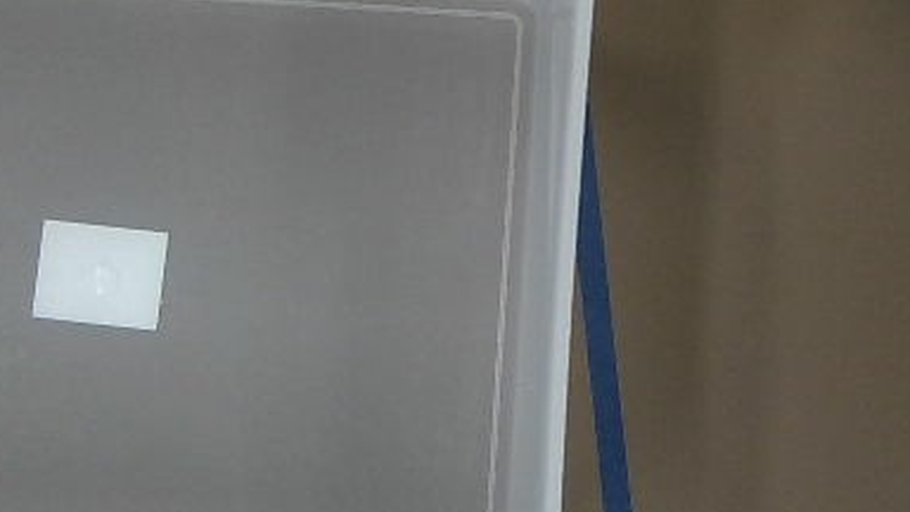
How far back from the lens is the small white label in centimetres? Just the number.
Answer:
39.3
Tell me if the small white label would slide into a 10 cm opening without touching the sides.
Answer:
Yes
